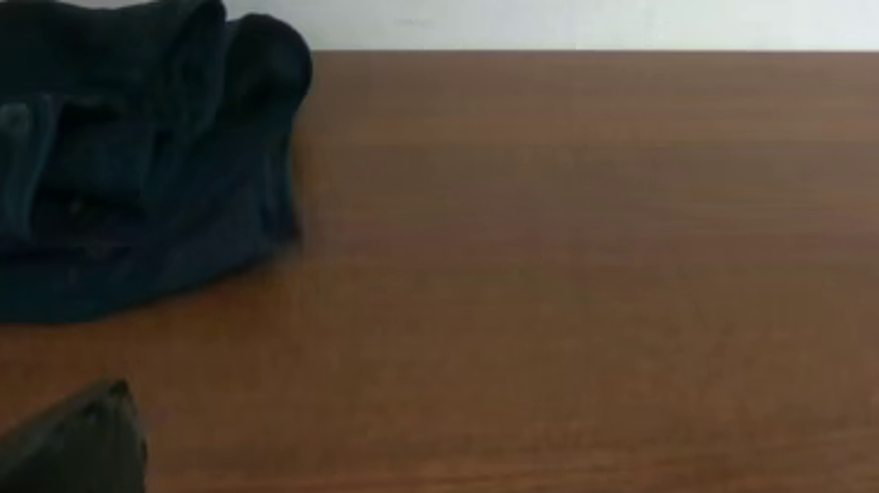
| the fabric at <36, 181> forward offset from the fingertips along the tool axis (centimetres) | 22.7 |
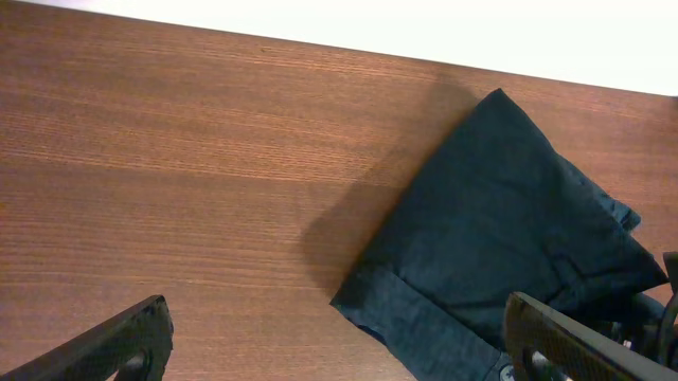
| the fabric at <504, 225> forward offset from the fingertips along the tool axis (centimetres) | 23.8 |
